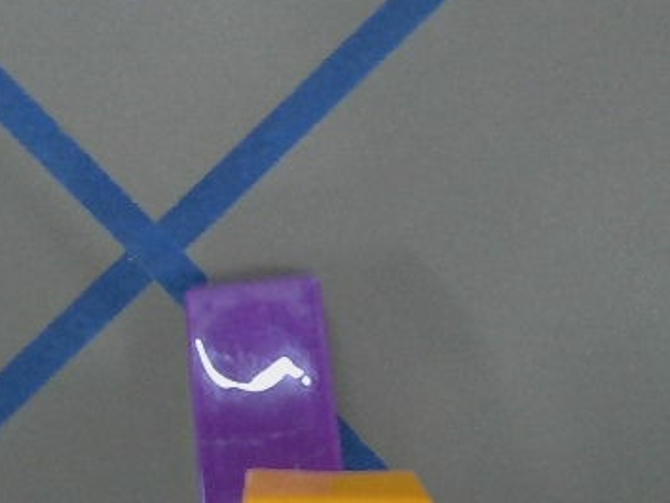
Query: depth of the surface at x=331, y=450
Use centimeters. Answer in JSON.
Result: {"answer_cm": 19.3}
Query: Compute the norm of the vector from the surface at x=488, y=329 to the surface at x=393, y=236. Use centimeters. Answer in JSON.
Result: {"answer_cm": 3.3}
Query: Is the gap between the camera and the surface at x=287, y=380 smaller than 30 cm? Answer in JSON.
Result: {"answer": true}
